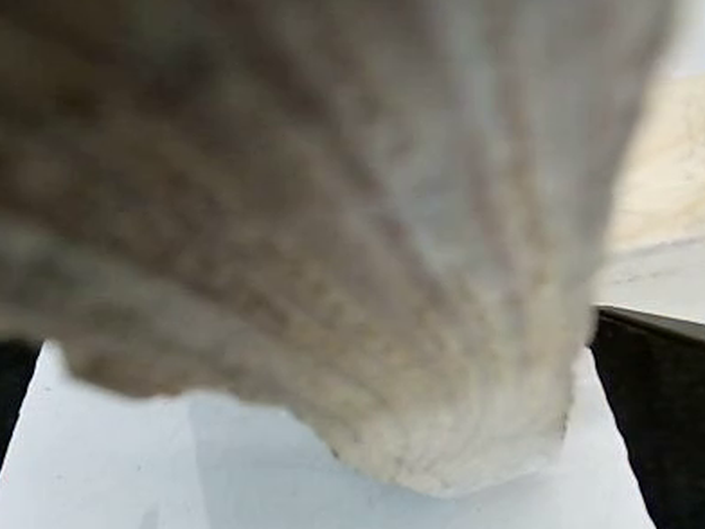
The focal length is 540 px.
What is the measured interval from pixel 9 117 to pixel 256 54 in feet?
0.07

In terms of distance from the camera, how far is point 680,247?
0.390 feet

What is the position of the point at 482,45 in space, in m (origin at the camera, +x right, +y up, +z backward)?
(0.011, 0.018, -0.047)

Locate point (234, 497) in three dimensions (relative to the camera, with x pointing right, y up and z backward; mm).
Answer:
(-29, -57, -129)

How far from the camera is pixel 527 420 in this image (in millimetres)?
90

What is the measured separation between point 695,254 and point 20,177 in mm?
123

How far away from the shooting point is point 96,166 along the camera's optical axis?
4.7 centimetres

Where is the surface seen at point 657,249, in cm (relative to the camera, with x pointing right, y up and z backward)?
(6.3, 0.3, -11.9)

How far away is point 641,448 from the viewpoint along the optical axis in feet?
0.27

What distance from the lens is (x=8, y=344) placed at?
0.268 ft

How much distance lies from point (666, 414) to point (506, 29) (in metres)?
0.06

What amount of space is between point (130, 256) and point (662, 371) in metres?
0.07

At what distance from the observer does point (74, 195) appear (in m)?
0.05

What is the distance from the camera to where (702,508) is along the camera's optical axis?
7.0 centimetres

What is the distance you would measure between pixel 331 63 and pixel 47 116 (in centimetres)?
2.3

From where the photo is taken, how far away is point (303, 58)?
0.05 metres

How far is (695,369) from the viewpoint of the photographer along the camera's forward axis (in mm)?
71
